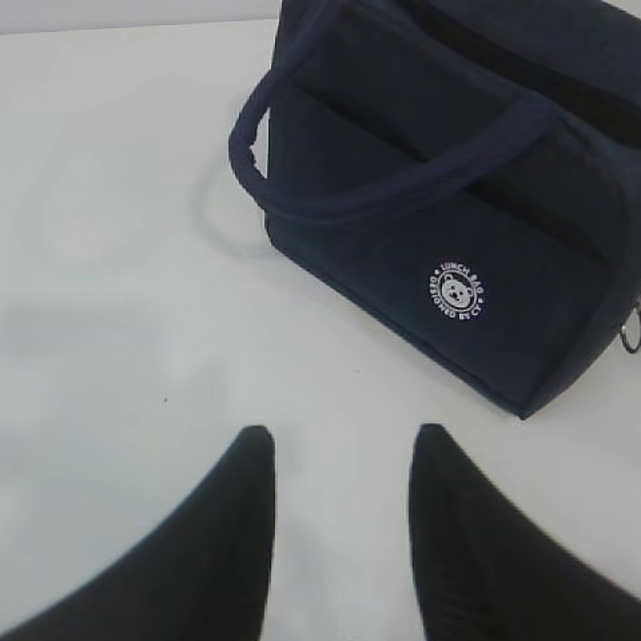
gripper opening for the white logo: 3.6 centimeters
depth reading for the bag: 30.2 centimeters
